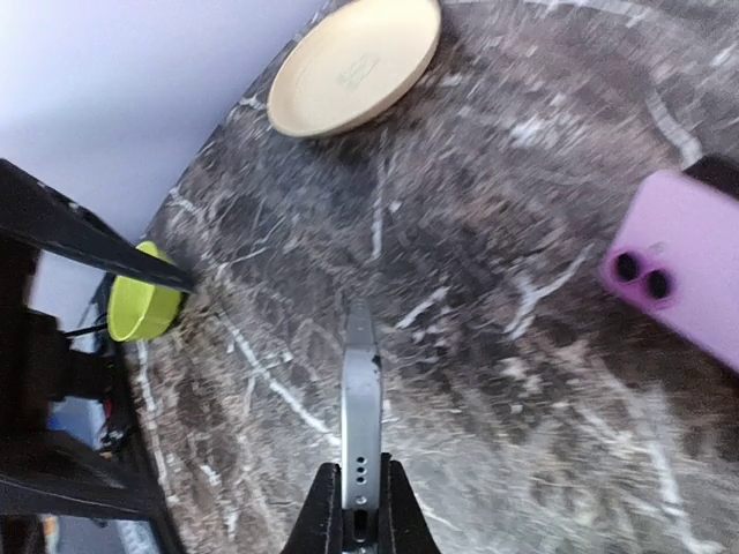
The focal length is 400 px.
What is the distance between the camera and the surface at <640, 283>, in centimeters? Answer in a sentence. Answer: The camera is separated from the surface at <640, 283> by 15.6 centimeters.
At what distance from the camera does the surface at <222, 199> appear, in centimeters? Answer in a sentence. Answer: The range from the camera to the surface at <222, 199> is 41.5 centimeters.
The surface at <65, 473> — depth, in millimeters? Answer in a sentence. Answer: From where the picture was taken, the surface at <65, 473> is about 98 millimeters away.
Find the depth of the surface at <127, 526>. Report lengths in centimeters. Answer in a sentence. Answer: Measured from the camera, the surface at <127, 526> is 32.8 centimeters away.
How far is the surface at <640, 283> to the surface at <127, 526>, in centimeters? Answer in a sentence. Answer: Between the surface at <640, 283> and the surface at <127, 526>, the distance is 50.7 centimeters.
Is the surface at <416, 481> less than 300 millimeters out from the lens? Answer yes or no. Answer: Yes
